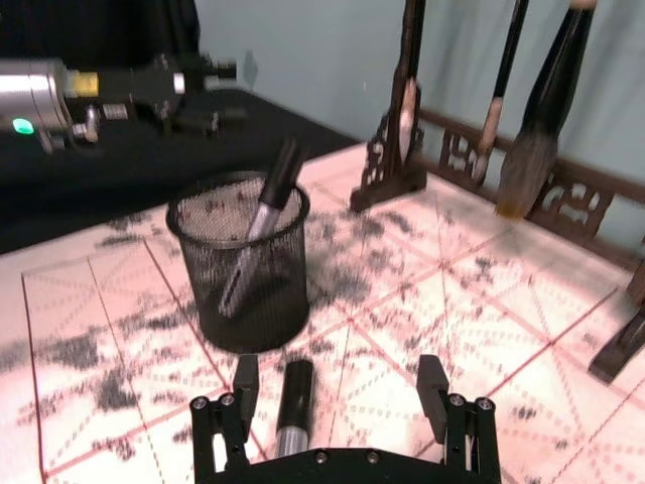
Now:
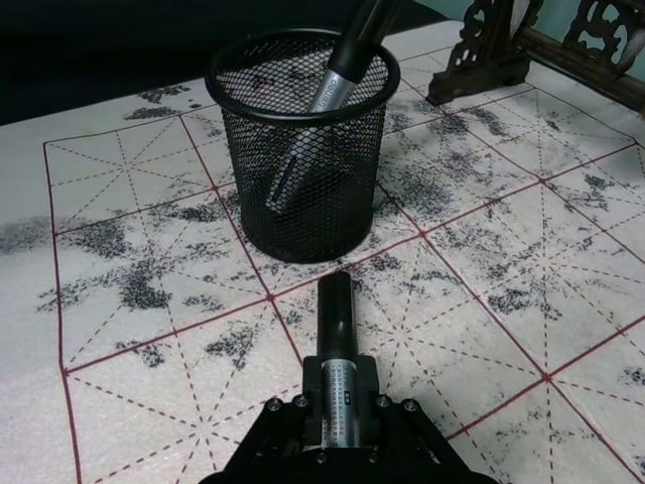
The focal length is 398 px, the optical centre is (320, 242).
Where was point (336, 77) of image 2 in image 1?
[264, 210]
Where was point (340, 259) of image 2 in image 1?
[284, 347]
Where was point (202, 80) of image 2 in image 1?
[162, 209]
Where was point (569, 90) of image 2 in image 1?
[457, 193]
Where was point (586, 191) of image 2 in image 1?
[476, 270]
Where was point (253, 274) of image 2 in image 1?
[211, 368]
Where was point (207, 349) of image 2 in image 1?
[173, 438]
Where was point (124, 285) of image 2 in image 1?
[98, 392]
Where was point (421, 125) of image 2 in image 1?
[346, 229]
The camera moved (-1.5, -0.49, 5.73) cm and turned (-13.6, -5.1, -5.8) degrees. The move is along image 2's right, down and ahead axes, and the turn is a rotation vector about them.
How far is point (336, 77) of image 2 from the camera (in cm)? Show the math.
Same point in image 1: (264, 210)
Lens distortion: small
Without the rotation = (264, 210) rotated by (13.6, 5.1, 5.8) degrees = (307, 108)
Parallax in y = 108 - 77 = 31 px
Pixels from centre = 108 - 242 = -134 px
Depth = (focal length * move down - pixels from centre * move ahead) / parallax = (398 * (-0.49) - (-134) * 5.73) / 31 = (-195.02 - (-767.82)) / 31 = 572.8 / 31 = 18.5 cm
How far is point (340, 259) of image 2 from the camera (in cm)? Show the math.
Same point in image 1: (284, 347)
Lens distortion: small
Without the rotation = (284, 347) rotated by (13.6, 5.1, 5.8) degrees = (315, 248)
Parallax in x = 315 - 340 = -25 px
Pixels from centre = 315 - 320 = -5 px
Depth = (focal length * move right - pixels from centre * move ahead) / parallax = (398 * (-1.5) - (-5) * 5.73) / (-25) = (-597 - (-28.65)) / (-25) = -568.35 / (-25) = 22.7 cm
